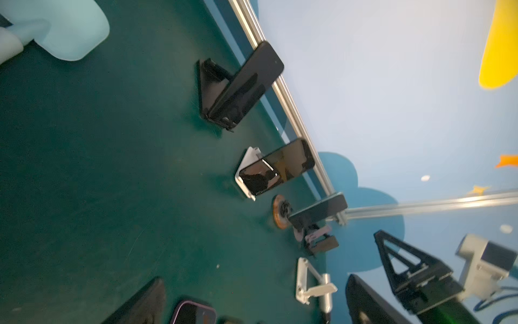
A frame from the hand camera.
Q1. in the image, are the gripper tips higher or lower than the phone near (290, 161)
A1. Lower

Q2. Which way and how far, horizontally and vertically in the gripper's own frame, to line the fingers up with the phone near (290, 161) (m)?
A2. 0.070 m right, then 0.036 m down

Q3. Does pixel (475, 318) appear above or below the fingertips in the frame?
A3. Below

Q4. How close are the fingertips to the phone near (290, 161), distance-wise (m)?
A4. Around 0.264 m

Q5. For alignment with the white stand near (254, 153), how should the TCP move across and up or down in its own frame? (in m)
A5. 0.004 m right, then 0.060 m down

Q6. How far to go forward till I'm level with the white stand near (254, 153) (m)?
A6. Around 0.362 m

